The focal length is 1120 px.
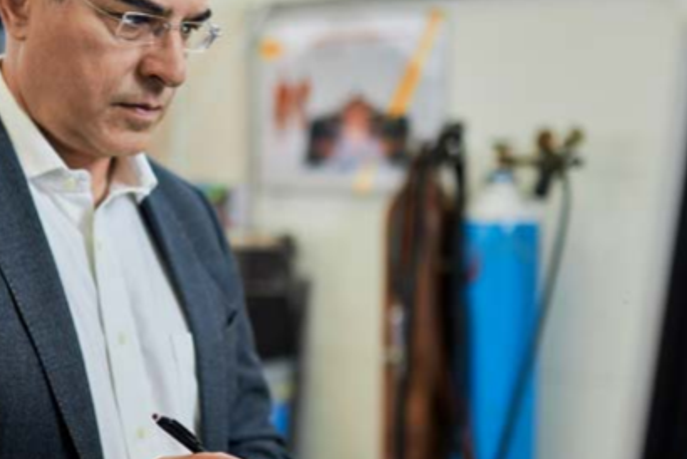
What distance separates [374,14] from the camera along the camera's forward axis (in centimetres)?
332

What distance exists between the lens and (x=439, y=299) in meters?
2.94

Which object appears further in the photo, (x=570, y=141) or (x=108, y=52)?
(x=570, y=141)

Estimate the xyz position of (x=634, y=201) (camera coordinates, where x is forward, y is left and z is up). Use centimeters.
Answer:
(295, -75, 7)

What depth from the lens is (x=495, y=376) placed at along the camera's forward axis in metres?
2.89

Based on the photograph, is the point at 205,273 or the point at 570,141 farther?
the point at 570,141

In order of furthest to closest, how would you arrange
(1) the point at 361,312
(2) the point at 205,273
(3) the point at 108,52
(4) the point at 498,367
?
(1) the point at 361,312, (4) the point at 498,367, (2) the point at 205,273, (3) the point at 108,52

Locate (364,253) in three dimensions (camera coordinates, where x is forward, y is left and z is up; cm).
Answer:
(339, -6, -7)

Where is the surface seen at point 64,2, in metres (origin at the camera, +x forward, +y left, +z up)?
(1.23, 0.31, 0.25)

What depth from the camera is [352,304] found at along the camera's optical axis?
135 inches

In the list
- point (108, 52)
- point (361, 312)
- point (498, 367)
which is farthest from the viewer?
point (361, 312)

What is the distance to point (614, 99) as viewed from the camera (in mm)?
2964

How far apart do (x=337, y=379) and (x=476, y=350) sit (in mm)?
676

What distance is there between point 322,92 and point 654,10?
1014 millimetres

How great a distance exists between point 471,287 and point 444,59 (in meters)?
0.71

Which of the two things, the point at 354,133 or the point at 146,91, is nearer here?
the point at 146,91

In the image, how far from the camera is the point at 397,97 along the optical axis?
10.8ft

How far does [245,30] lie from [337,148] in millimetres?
503

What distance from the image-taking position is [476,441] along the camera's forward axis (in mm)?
2895

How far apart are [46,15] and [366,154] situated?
2.15 metres

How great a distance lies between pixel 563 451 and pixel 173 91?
2.02 meters

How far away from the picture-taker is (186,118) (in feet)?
12.1

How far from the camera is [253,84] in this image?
3.58 m
